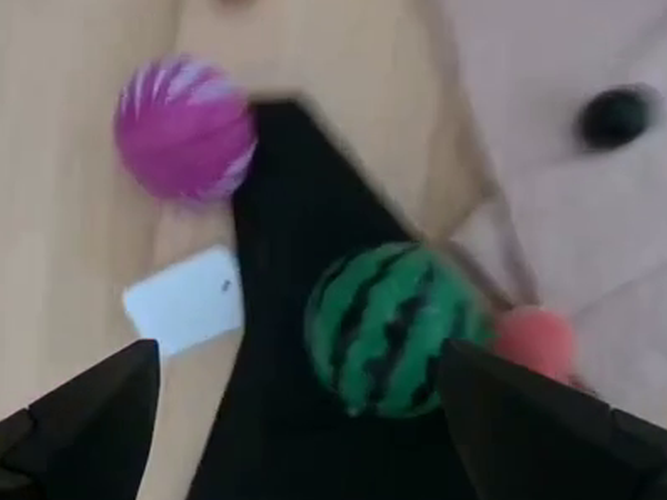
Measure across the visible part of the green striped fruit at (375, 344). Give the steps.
True size ≈ 6.0 cm
Opposite edges: (328, 387), (457, 271)
Apparent size = √((457 − 328)² + (387 − 271)²) = 173 px
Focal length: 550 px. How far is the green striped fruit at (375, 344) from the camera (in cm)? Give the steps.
Distance from the camera = focal length × true size ÷ apparent size = 550 × 6.0 ÷ 173 = 19.1 cm
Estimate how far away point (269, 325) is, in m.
0.231
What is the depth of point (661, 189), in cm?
22.3
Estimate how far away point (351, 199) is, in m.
0.227
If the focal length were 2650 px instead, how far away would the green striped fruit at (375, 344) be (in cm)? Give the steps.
Distance from the camera = focal length × true size ÷ apparent size = 2650 × 6.0 ÷ 173 = 91.9 cm
